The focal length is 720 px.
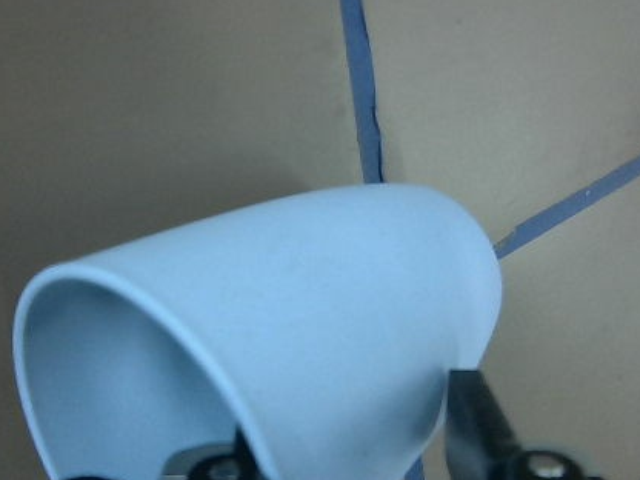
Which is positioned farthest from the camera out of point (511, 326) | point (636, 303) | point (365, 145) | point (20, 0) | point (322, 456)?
point (636, 303)

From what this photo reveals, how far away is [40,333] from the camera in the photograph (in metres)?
0.152

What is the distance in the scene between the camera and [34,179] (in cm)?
16.2

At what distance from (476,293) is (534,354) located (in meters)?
0.156

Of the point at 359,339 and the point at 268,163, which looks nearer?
the point at 359,339

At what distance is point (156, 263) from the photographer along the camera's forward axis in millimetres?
129

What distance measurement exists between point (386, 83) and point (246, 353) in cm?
13.0

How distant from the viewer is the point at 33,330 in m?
0.149

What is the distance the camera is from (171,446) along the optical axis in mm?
177

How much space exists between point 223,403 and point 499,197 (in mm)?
141

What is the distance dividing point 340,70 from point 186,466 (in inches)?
5.14

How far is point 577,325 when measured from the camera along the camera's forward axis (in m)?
0.333

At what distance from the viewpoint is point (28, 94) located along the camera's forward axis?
6.20 inches

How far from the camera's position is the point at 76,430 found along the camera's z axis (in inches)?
6.37

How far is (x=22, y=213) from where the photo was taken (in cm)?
16.1

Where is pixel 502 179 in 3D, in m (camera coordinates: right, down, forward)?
(0.069, -0.023, 0.275)

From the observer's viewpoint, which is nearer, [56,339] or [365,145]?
[56,339]

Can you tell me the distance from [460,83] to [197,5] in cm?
10.5

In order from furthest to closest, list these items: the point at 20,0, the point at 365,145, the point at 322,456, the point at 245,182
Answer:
1. the point at 365,145
2. the point at 245,182
3. the point at 20,0
4. the point at 322,456

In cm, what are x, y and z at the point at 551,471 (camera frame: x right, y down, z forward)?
(3.5, 3.5, 10.9)

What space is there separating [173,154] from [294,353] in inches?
3.05

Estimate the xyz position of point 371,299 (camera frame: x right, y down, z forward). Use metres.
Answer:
(0.010, 0.012, 0.143)

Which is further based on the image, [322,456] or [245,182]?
[245,182]
